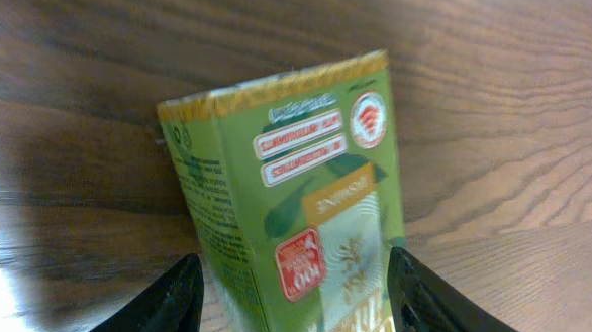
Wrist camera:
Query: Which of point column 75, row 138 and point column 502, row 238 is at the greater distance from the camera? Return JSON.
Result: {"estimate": "point column 502, row 238"}
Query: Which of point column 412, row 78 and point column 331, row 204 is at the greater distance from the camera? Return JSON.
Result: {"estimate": "point column 412, row 78"}
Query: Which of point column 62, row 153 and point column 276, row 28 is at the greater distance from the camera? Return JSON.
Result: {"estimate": "point column 276, row 28"}
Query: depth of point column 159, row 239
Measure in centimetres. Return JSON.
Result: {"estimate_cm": 9.9}
